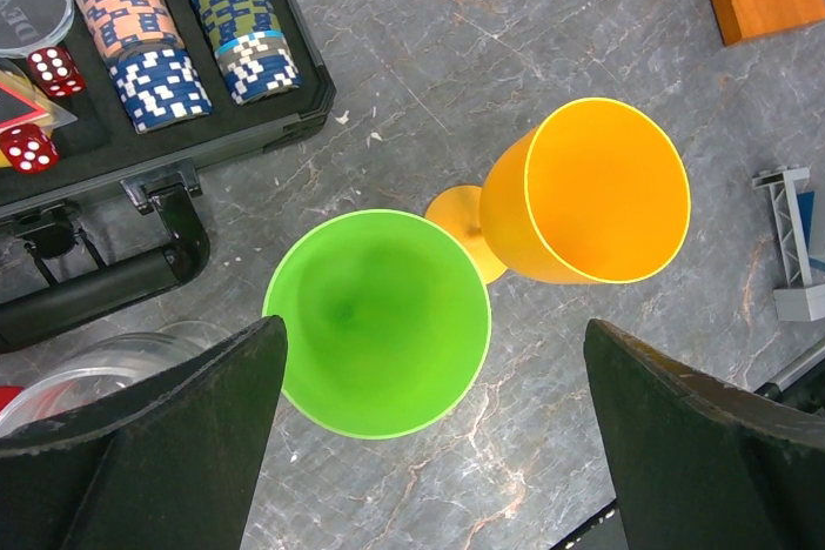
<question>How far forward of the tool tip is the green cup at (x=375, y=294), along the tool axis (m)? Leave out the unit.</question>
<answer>0.096</answer>
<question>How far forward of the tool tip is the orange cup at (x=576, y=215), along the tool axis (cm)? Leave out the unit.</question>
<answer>12.7</answer>
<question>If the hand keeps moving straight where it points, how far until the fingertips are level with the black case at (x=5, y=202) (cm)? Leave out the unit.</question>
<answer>9.8</answer>
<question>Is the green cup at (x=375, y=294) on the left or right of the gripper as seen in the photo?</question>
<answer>left</answer>
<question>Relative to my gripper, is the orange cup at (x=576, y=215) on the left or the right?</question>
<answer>right</answer>
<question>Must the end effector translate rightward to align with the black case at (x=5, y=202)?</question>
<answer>Nope.</answer>
